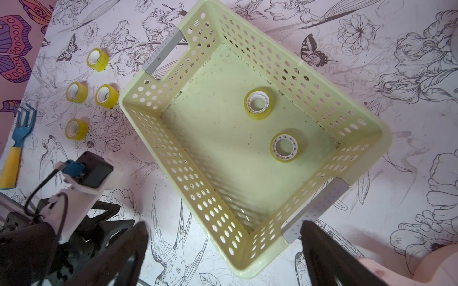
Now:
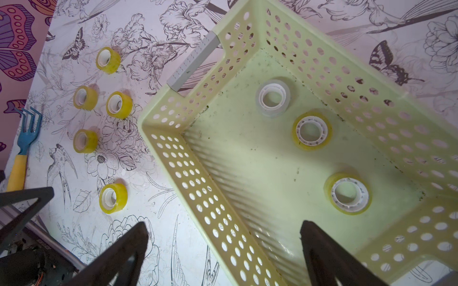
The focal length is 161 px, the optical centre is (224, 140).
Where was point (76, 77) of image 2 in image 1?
[69, 76]
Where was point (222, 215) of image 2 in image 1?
[191, 174]
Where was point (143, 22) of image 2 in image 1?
[129, 27]
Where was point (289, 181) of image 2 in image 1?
[244, 145]
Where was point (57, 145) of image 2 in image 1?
[50, 136]
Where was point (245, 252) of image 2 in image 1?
[206, 197]
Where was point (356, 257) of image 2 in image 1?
[292, 197]
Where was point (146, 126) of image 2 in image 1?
[126, 103]
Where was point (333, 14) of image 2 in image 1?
[275, 15]
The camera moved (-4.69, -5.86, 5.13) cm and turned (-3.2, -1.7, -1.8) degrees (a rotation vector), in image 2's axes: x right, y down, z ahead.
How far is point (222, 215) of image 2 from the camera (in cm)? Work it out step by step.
Match in image 1: (191, 174)
Lens distortion: small, but non-square pixels can throw off triangulation
Depth ≈ 20.9 cm
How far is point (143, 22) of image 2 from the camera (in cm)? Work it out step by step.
Match in image 1: (129, 27)
Lens distortion: small, but non-square pixels can throw off triangulation
Depth ≈ 34.0 cm
